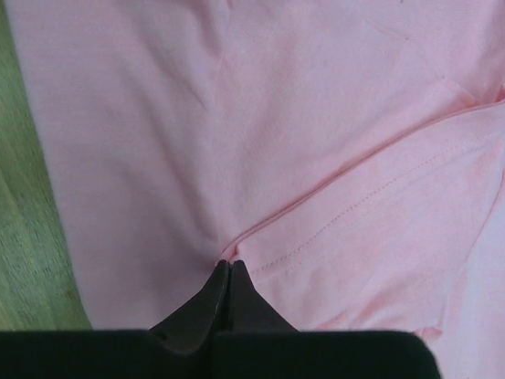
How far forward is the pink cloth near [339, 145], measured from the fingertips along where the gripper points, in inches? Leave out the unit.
1.8
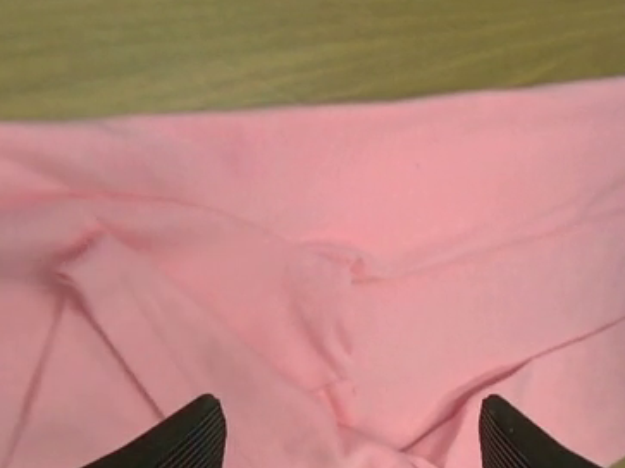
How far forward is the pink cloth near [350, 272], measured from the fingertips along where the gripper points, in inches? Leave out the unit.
5.5
